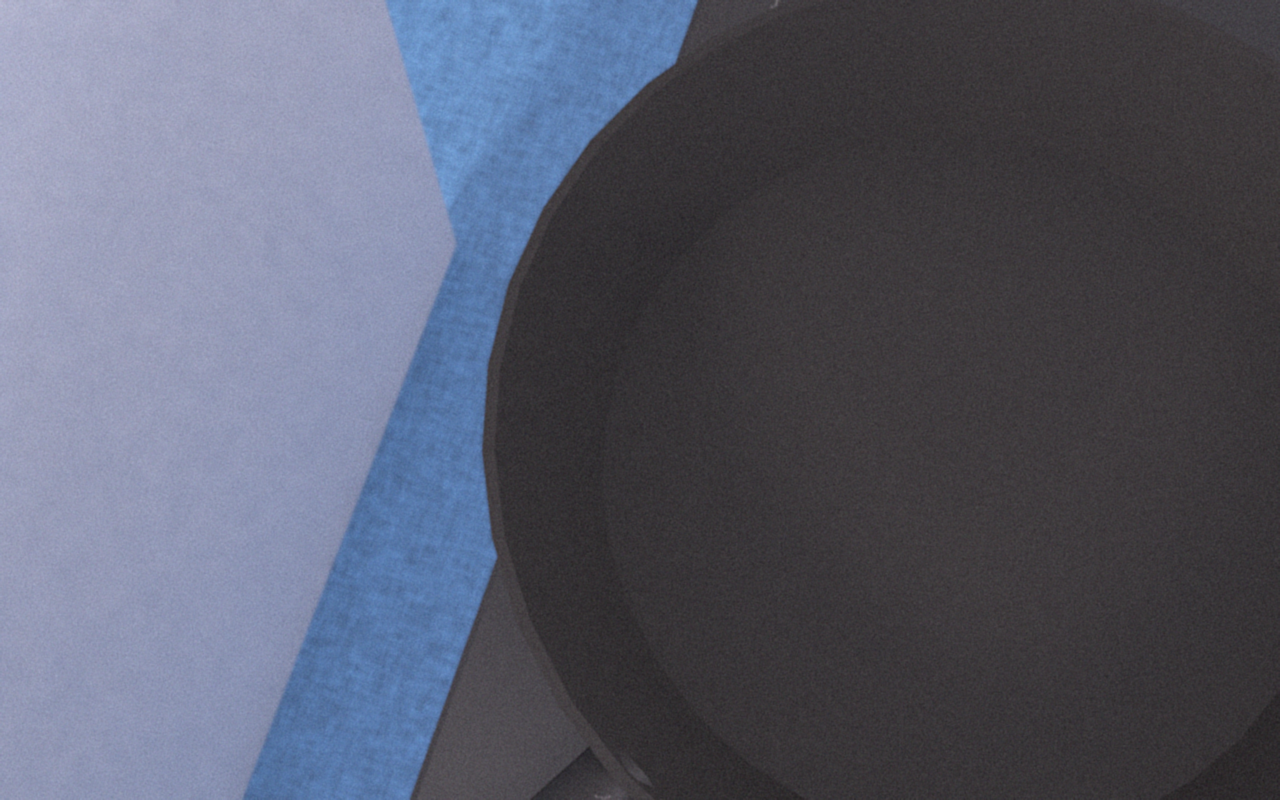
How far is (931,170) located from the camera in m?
0.475

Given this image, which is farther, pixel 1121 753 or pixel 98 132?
pixel 98 132

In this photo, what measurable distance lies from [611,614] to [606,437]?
0.048m

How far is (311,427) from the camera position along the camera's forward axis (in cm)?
107.6

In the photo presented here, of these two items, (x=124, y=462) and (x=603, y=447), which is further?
(x=124, y=462)

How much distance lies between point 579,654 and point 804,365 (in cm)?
10.2

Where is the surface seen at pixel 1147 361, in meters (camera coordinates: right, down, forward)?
(0.132, -0.010, 0.460)

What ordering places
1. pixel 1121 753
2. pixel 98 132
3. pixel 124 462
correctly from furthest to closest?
pixel 124 462
pixel 98 132
pixel 1121 753

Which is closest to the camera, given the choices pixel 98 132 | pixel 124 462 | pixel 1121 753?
pixel 1121 753

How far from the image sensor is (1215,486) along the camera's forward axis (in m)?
0.450

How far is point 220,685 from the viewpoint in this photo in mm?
1057

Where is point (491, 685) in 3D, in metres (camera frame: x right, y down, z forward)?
(-0.037, 0.071, 0.442)

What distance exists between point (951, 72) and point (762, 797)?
19.3 cm

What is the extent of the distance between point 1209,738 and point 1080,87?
0.169 m

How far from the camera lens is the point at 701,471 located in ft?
1.484

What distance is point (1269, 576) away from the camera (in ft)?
1.456

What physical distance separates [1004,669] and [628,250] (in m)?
0.141

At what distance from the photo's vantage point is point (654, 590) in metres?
0.444

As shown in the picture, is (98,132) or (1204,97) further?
(98,132)

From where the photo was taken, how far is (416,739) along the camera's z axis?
120.3 centimetres

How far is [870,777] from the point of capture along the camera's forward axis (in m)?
0.431

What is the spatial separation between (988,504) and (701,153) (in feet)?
0.380

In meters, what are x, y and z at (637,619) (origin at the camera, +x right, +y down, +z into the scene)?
(-0.001, 0.055, 0.442)
